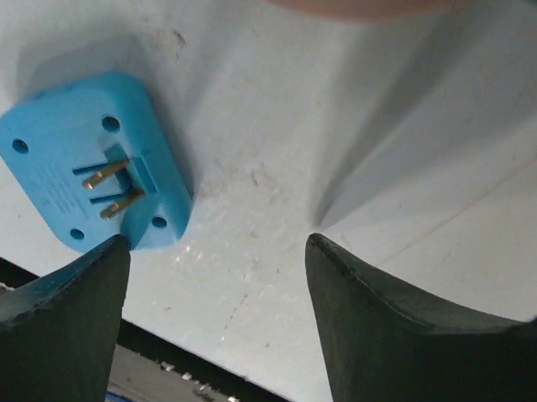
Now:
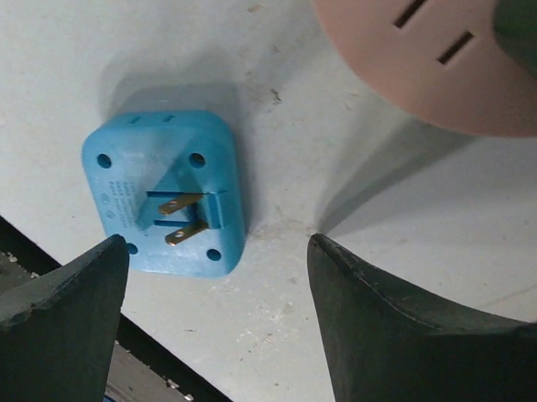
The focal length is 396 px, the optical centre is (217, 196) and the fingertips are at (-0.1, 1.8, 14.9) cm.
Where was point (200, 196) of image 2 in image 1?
[127, 162]
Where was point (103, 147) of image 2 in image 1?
[14, 132]
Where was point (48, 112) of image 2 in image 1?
out of view
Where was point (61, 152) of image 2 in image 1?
out of view
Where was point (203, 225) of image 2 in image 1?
[139, 193]
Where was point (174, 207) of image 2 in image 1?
[99, 178]
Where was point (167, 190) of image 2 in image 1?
[92, 164]
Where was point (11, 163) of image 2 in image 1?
out of view
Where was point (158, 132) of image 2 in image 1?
[63, 102]
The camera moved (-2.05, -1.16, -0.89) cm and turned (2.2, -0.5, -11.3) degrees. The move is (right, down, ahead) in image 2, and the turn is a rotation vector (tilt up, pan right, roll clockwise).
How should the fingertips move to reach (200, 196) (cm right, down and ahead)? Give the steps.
Same point in image 1: (127, 162)
Lens distortion: small
Corrected for the turn = (127, 162) rotated by (-2.2, 0.5, 11.3) degrees = (138, 161)
Shift in x = 138 - 200 = -62 px
Pixels from centre = 138 - 217 = -79 px
Depth = (focal length * move right - pixels from centre * move ahead) / shift = (396 * (-2.05) - (-79) * (-0.89)) / (-62) = (-811.8 - 70.31) / (-62) = -882.11 / (-62) = 14.2 cm
Right of the camera = (x - centre x) * depth / focal length = (200 - 217) * 14.2 / 396 = -0.6 cm
Down from the camera = (y - centre y) * depth / focal length = (196 - 196) * 14.2 / 396 = 0.0 cm
Offset = (right, down, depth) - fingertips = (-0.6, 0.0, 14.2) - (-0.1, 1.8, 14.9) = (-0.5, -1.8, -0.7) cm
Between the fingers? maybe
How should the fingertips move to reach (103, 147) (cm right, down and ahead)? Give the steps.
Same point in image 1: (14, 132)
Lens distortion: small
Corrected for the turn = (14, 132) rotated by (-2.2, 0.5, 11.3) degrees = (35, 110)
Shift in x = 35 - 103 = -68 px
Pixels from centre = 35 - 217 = -182 px
Depth = (focal length * move right - pixels from centre * move ahead) / shift = (396 * (-2.05) - (-182) * (-0.89)) / (-68) = (-811.8 - 161.98) / (-68) = -973.78 / (-68) = 14.3 cm
Right of the camera = (x - centre x) * depth / focal length = (103 - 217) * 14.3 / 396 = -4.1 cm
Down from the camera = (y - centre y) * depth / focal length = (147 - 196) * 14.3 / 396 = -1.8 cm
Offset = (right, down, depth) - fingertips = (-4.1, -1.8, 14.3) - (-0.1, 1.8, 14.9) = (-4.0, -3.6, -0.6) cm
Between the fingers? no
